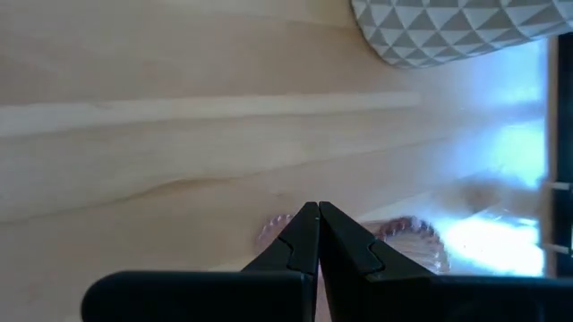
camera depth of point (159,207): 5.8 inches
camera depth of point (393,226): 9.9 inches
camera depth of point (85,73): 5.0 inches
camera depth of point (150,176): 5.7 inches
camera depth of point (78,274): 5.1 inches
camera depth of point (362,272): 2.3 inches
